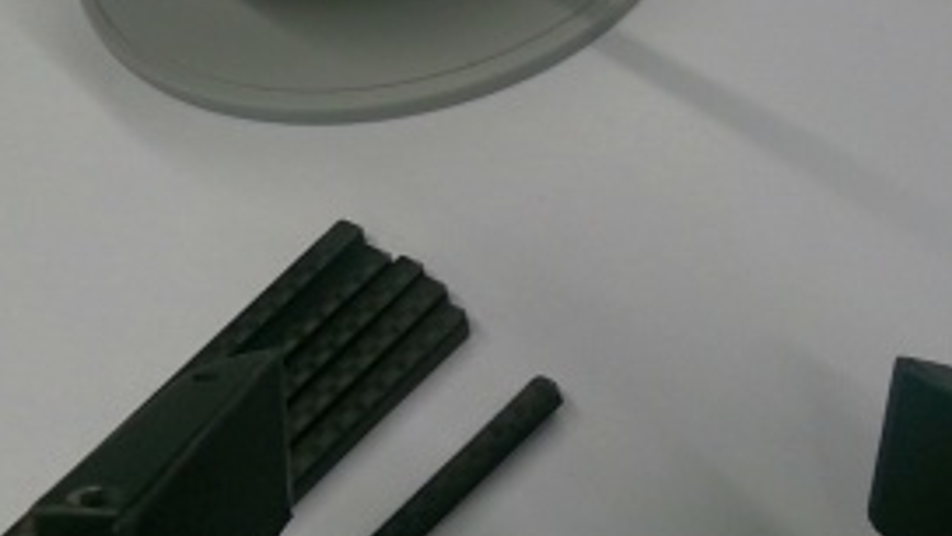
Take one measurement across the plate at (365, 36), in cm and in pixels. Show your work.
True size ≈ 12.6 cm
Opposite edges: (92, 21), (614, 21)
Apparent size = 614 − 92 = 522 px
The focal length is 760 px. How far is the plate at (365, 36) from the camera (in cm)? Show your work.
Distance from the camera = focal length × true size ÷ apparent size = 760 × 12.6 ÷ 522 = 18.3 cm
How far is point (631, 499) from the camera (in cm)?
12.2
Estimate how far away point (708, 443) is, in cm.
12.6
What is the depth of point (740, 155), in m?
0.154
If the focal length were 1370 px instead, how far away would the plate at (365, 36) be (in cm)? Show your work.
Distance from the camera = focal length × true size ÷ apparent size = 1370 × 12.6 ÷ 522 = 33.1 cm
